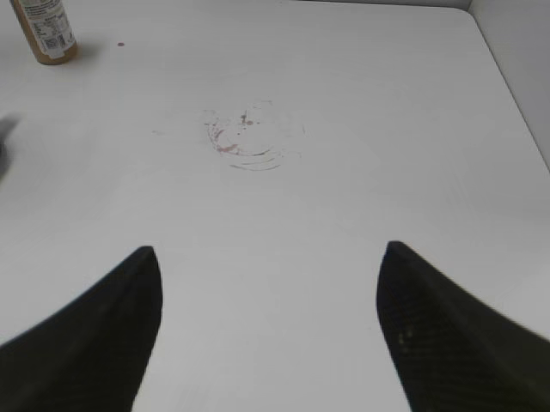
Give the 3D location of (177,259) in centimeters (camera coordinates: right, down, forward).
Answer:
(-8.2, 5.7, 35.0)

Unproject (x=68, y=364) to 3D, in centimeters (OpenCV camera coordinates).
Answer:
(-3.3, 2.8, 6.8)

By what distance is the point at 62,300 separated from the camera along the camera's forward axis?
0.325 m

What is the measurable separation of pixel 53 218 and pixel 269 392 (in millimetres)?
236

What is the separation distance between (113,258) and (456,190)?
0.317 metres

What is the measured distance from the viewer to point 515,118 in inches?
18.70

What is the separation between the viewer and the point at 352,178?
0.411m

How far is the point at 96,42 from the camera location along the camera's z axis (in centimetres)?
54.3

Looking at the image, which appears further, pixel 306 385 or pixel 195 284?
pixel 195 284

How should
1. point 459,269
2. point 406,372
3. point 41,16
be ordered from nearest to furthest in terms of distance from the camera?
point 406,372 < point 459,269 < point 41,16

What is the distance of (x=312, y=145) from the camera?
1.437 feet

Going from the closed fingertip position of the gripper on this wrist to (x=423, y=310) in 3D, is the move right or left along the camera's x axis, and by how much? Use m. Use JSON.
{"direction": "right", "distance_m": 0.033}

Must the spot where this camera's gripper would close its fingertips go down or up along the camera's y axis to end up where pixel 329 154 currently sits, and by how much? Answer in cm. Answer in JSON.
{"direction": "up", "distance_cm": 6.3}

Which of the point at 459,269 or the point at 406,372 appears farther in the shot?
the point at 459,269

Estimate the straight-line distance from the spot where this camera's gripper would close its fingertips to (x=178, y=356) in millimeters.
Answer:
215

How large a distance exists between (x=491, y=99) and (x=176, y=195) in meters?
0.375

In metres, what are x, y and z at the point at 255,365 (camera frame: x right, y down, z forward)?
(-0.015, 0.124, 0.301)

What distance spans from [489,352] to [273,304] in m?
0.269

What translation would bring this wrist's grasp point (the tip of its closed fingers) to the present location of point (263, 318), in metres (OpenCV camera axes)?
(-0.009, 0.072, 0.200)

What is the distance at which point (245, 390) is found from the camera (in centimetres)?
29.0

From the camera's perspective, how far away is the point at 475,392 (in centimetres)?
7.1

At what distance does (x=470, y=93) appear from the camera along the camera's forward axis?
0.501m

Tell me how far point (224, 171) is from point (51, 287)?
17.6 cm

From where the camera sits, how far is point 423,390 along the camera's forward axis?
94 millimetres

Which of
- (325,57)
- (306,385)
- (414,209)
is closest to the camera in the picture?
(306,385)

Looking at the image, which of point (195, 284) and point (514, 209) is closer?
point (195, 284)

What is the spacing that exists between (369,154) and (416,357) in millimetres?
349
